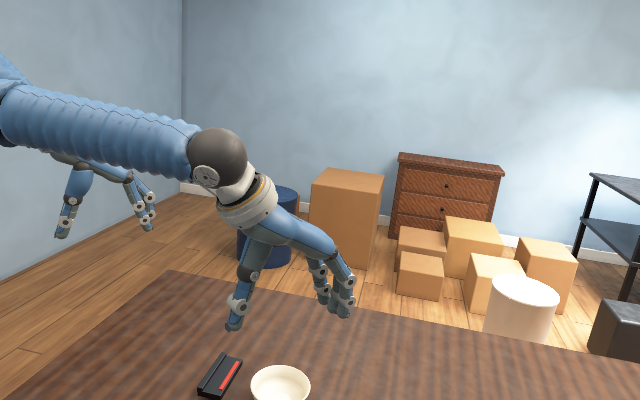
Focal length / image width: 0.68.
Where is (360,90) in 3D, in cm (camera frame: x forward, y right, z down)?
(404.0, 37.3, -100.9)

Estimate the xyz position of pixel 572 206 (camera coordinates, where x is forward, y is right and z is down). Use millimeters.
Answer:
(3928, 2263, 58)

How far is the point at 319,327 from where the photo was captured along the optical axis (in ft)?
4.141

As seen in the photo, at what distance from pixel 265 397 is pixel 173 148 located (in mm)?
653

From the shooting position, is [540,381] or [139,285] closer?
[540,381]

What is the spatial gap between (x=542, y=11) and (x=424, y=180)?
1.655m

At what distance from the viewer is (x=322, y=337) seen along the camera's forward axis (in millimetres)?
1218

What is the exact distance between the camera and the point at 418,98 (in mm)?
3953

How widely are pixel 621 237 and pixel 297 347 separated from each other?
302.4 centimetres

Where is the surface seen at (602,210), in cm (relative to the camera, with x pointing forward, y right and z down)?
(388.4, 250.3, 9.3)

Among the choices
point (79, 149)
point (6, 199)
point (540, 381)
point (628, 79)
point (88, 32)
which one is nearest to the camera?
point (79, 149)

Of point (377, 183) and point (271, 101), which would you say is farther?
point (271, 101)

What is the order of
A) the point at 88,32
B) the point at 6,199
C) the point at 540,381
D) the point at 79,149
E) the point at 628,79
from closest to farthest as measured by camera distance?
the point at 79,149 → the point at 540,381 → the point at 6,199 → the point at 88,32 → the point at 628,79

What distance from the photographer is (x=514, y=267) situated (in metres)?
2.969

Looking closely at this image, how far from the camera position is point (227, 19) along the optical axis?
411.9 cm

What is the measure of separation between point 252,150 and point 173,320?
331.8 centimetres

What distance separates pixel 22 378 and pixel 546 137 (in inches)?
158.19

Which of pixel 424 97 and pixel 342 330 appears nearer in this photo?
pixel 342 330

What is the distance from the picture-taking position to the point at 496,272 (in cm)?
286.2

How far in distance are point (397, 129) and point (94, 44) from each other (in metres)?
2.553

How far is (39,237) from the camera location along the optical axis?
9.598 feet

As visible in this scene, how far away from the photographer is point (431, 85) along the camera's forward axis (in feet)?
12.794

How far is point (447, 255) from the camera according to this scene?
3.310 m
